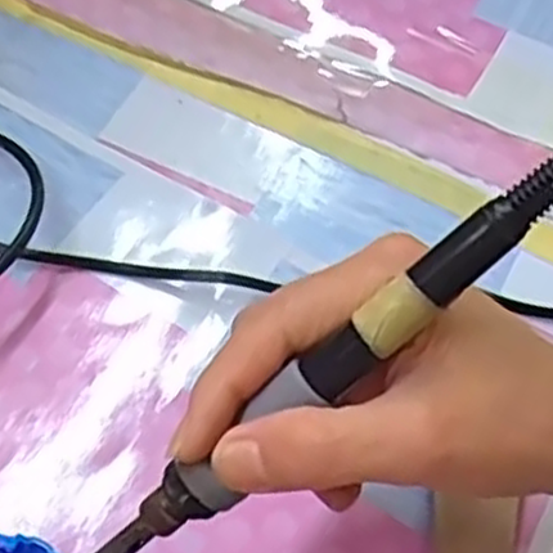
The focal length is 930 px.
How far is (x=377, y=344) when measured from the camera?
0.783 ft

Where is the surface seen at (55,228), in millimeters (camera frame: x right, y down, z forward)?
(-95, -21, 396)

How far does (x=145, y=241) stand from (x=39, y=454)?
101 mm

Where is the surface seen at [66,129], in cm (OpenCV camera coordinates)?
(-9.7, -6.8, 42.6)

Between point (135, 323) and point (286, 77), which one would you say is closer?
point (135, 323)

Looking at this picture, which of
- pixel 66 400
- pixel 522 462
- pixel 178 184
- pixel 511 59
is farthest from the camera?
pixel 511 59

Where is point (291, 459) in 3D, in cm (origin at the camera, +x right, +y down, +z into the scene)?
(0.4, 4.6, 23.5)

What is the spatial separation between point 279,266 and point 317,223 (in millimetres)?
27

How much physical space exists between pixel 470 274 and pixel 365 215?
16.8 centimetres

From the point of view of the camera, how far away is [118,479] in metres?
0.338

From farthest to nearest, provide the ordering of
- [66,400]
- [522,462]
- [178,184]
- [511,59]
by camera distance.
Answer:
[511,59] > [178,184] > [66,400] > [522,462]

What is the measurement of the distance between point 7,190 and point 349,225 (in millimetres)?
150

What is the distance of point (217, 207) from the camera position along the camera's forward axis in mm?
397

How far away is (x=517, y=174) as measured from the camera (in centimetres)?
41.6

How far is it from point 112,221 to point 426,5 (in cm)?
19.3

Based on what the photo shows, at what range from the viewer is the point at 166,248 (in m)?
0.390

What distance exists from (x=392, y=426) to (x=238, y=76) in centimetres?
25.0

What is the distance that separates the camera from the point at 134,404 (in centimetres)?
35.4

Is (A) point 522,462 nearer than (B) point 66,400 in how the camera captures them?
Yes

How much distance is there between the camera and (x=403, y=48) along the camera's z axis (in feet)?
1.510

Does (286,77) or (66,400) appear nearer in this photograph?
(66,400)

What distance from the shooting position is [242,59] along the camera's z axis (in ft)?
1.475

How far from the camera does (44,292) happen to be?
1.249 ft
